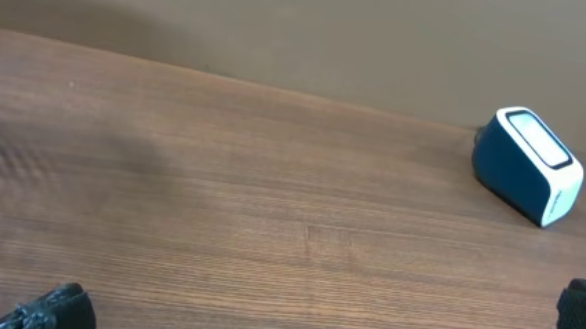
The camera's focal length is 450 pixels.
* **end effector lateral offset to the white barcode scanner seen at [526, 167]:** 8.4 in to the right
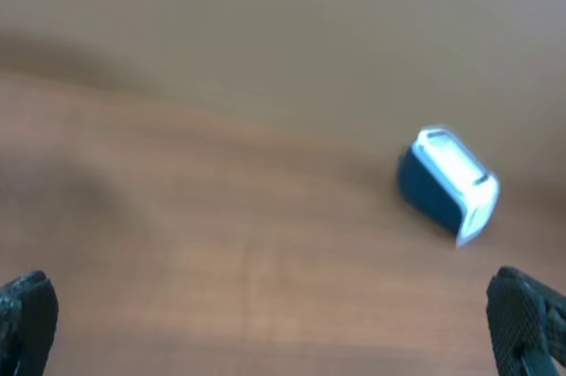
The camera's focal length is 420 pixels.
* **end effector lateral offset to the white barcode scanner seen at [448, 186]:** 8.1 in to the right
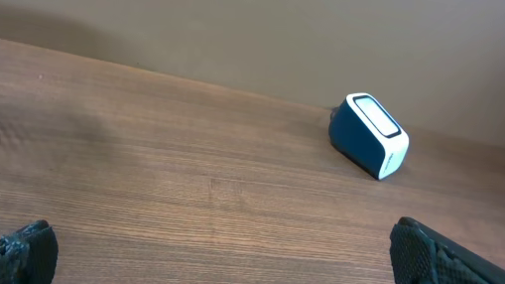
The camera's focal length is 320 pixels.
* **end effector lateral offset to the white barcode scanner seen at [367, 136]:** 8.4 in to the right
